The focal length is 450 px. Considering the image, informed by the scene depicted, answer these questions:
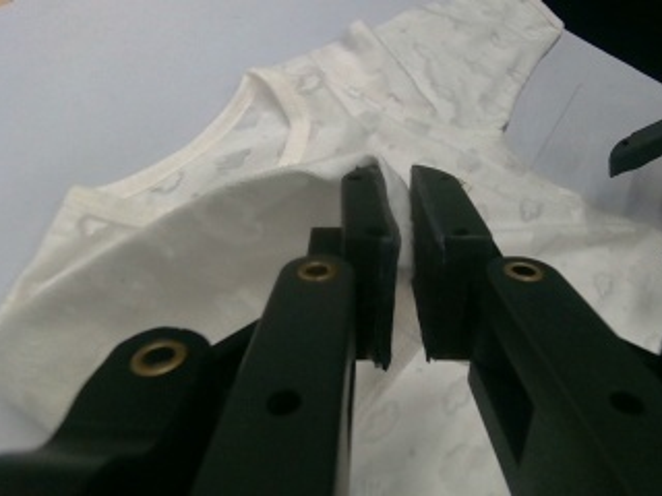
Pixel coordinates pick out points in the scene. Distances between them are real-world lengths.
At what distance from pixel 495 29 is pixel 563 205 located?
0.162 meters

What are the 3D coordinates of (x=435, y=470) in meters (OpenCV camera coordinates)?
(0.042, 0.089, 0.175)

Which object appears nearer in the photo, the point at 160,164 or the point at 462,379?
the point at 462,379

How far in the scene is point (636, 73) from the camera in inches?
13.32

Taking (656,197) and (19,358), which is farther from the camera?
(656,197)

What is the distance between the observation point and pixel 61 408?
0.169m

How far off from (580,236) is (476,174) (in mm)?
68

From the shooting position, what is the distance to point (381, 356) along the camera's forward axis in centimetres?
9.6

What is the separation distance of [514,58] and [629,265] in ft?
0.562

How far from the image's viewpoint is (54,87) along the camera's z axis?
9.61 inches

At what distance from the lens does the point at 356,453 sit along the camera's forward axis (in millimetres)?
174

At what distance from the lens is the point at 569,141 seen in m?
0.288

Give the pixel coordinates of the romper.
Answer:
(183, 257)

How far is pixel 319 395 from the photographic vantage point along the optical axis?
0.056 meters

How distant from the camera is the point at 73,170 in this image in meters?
0.222

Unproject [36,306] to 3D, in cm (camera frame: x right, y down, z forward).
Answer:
(-11.1, 2.2, 17.7)

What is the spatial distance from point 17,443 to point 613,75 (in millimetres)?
421

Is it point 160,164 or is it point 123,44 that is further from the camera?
point 123,44
